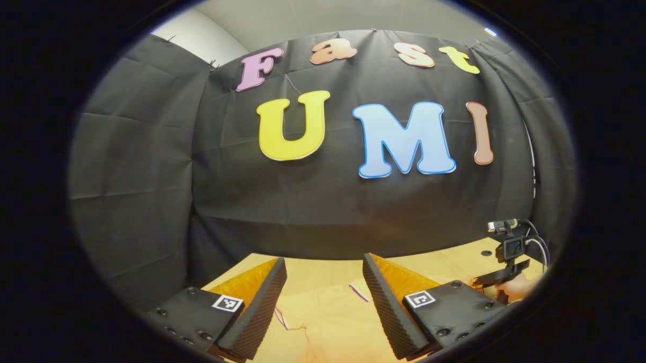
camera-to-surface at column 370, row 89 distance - 21.3 inches
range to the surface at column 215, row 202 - 25.9 inches
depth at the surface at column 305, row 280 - 17.3 inches
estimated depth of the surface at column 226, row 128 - 26.6 inches
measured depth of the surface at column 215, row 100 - 28.7 inches
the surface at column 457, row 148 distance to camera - 17.7 inches
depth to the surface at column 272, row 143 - 24.0 inches
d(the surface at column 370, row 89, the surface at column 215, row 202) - 33.1 inches
